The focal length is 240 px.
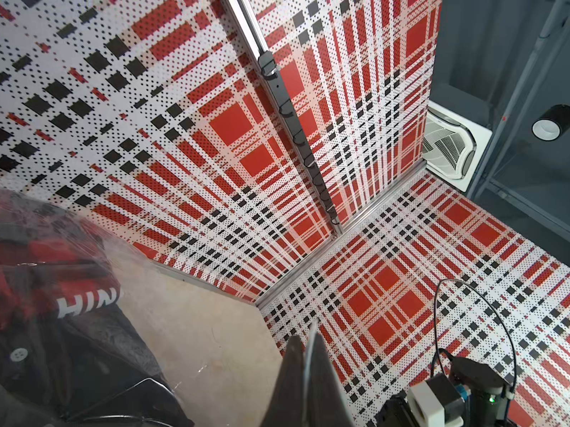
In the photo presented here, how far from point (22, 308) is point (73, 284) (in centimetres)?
7.0

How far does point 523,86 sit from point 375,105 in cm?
171.2

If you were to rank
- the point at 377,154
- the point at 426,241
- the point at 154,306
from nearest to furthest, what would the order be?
the point at 154,306, the point at 377,154, the point at 426,241

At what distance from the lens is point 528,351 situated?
67.6cm

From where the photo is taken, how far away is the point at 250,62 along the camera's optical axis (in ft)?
1.448

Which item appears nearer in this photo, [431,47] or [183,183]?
[183,183]

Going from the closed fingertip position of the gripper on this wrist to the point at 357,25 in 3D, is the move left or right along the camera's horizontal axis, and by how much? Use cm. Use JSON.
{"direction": "right", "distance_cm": 14.8}

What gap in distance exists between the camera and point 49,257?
0.360 m

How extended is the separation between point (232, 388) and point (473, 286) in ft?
2.696

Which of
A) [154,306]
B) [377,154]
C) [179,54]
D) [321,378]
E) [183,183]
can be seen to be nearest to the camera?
[321,378]

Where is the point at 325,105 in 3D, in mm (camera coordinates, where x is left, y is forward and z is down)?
(-103, 583, -251)

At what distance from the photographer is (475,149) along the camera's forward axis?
6.719 ft

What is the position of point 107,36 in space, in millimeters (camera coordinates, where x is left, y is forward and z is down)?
(238, 342, -225)

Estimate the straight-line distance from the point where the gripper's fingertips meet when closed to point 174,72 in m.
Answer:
0.446

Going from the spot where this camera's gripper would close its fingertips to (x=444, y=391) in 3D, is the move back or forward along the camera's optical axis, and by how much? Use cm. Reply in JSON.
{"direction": "forward", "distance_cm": 15.2}

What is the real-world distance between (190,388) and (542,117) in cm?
219.9

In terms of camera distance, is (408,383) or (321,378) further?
(408,383)

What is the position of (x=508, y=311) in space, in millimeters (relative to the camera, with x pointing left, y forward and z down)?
(-732, 730, 301)

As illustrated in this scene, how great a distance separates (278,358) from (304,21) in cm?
88.8

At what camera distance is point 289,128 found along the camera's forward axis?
1.748ft

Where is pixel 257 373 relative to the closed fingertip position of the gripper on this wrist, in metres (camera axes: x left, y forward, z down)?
(0.079, 0.557, 0.350)

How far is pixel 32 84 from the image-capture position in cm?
34.2

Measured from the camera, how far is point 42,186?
431 millimetres

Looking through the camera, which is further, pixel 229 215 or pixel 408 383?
pixel 408 383

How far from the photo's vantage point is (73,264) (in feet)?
1.250

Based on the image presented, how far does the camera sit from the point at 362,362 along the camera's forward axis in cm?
82.3

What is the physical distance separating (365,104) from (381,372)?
31.69 inches
